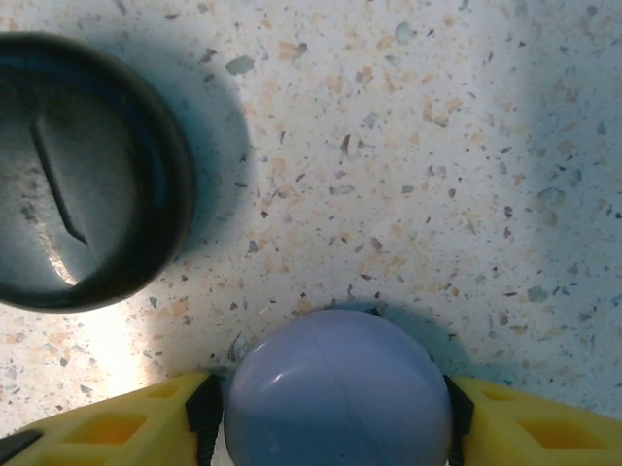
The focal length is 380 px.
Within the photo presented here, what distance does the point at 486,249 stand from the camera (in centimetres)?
8.8

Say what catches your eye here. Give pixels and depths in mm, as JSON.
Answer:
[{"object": "closed black case", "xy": [83, 170], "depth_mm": 61}, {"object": "round lilac charging case", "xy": [339, 389], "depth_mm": 73}]

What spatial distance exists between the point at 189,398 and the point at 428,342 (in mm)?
57

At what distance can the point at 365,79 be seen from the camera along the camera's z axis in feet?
0.253

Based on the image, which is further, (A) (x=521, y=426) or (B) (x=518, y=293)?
(B) (x=518, y=293)

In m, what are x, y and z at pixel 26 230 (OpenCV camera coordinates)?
(-0.048, -0.001, 0.063)

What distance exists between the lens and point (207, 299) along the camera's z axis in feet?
0.290

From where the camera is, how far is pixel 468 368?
97 mm

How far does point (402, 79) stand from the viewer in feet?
0.254

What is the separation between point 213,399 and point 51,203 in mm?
59

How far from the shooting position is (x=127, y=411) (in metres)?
0.071

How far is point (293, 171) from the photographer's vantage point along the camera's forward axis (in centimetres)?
8.1

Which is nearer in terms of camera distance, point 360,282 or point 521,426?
point 521,426

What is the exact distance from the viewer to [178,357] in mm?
92

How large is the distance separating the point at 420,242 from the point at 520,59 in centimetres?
4.3

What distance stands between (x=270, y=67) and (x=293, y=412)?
0.068 m

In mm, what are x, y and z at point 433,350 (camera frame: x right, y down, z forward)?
(30, 29, 95)
